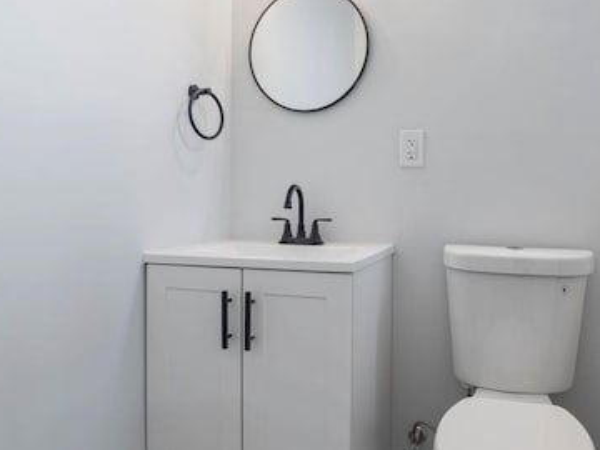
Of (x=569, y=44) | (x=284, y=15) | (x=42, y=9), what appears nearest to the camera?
(x=42, y=9)

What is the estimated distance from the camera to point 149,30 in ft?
4.62

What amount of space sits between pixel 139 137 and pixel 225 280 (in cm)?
48

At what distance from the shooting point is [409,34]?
154cm

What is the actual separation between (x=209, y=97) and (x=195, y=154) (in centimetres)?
22

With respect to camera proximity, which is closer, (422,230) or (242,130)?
(422,230)

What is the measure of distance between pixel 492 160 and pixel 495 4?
0.53 meters

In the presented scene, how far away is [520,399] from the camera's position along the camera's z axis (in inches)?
47.5

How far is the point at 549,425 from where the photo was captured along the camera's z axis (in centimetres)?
100

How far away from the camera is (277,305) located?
1.24 meters

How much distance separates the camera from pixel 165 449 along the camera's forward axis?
1.40 m

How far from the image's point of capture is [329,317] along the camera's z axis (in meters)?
1.18

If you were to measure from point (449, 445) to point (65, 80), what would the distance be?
121cm

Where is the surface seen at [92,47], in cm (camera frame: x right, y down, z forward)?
(-50, -44, 123)

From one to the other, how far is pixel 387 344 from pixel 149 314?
736 mm

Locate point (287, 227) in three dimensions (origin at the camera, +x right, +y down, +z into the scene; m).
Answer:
(-0.03, 0.01, 1.66)

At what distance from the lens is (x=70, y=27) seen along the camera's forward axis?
117 centimetres

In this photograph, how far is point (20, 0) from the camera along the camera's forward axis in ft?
3.47

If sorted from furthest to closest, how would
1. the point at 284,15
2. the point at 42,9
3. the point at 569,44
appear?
the point at 284,15 → the point at 569,44 → the point at 42,9

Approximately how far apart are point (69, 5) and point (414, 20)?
1021 mm

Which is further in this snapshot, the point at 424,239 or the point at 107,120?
the point at 424,239

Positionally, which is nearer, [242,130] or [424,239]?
[424,239]

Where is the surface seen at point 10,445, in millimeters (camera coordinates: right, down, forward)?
(-586, 459, 1077)
